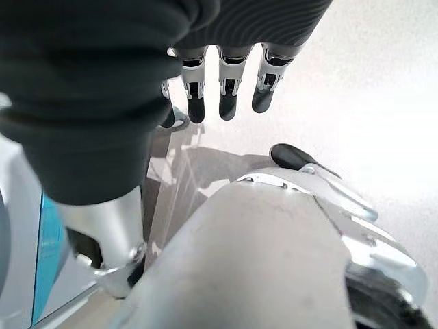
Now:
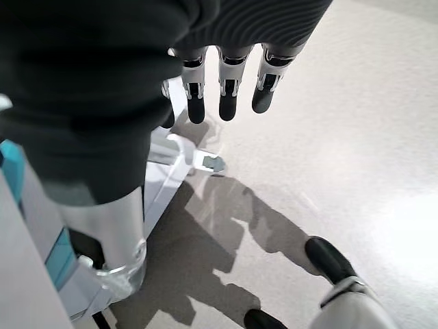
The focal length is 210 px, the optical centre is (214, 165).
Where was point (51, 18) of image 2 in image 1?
on the gripper
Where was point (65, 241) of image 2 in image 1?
[51, 211]
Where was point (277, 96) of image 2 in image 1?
hidden
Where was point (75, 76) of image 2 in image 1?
on the gripper
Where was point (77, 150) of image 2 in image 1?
on the gripper
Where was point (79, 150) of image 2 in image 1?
on the gripper
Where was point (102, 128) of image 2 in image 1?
on the gripper
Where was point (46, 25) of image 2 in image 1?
on the gripper
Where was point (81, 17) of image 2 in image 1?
on the gripper
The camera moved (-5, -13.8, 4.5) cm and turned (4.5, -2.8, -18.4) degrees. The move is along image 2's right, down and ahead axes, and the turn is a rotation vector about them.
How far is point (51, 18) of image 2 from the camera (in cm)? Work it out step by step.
Match in image 1: it moves with the camera, so can't triangulate
Estimated depth ≈ 3.8 cm
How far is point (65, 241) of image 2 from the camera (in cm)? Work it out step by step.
Match in image 1: (51, 211)
Lens distortion: small
Without the rotation = (51, 211) rotated by (-4.5, 2.8, 18.4) degrees = (57, 175)
Shift in y = 175 − 241 = -66 px
Pixels from centre = 175 − 165 = 10 px
Depth = (focal length × move down − pixels from centre × move ahead) / shift = (210 × (-13.8) − 10 × 4.5) / (-66) = (-2898 − 45) / (-66) = -2943 / (-66) = 44.6 cm
